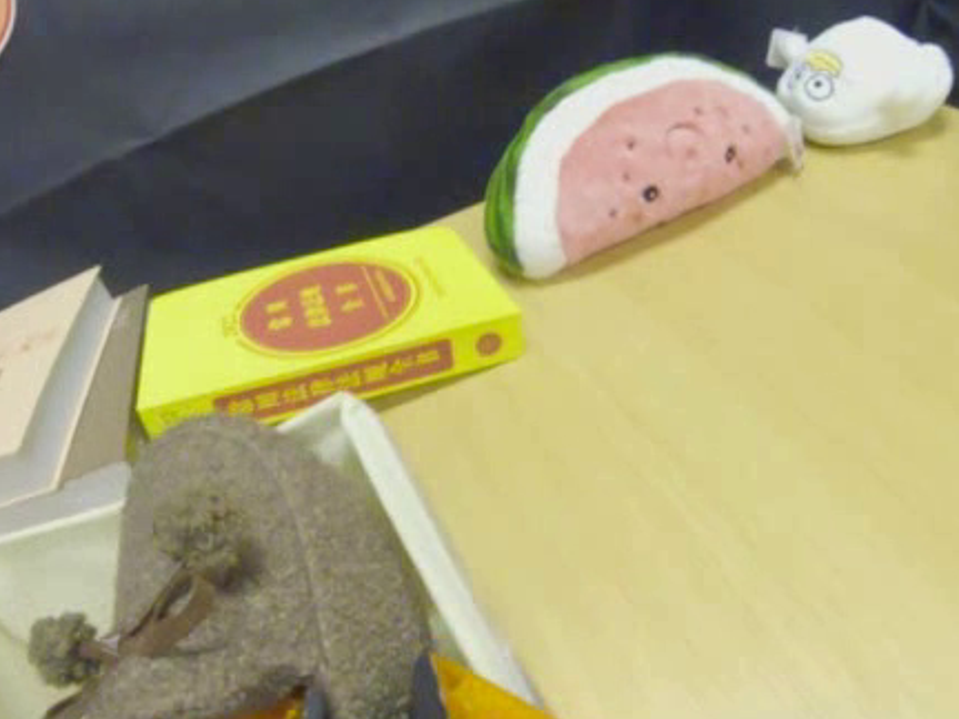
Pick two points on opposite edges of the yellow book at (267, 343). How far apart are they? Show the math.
Physical span ≈ 26.8 cm
Edges: (141, 375), (501, 285)
Apparent span = √((501 − 141)² + (375 − 285)²) = 371 px
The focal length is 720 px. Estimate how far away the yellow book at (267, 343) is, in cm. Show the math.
Depth = focal length × physical span / apparent span = 720 × 26.8 / 371 = 52.0 cm
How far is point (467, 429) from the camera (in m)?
0.466
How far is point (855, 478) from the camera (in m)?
0.327
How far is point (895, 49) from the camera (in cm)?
51.9
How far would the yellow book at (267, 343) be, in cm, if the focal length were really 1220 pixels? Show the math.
Depth = focal length × physical span / apparent span = 1220 × 26.8 / 371 = 88.1 cm
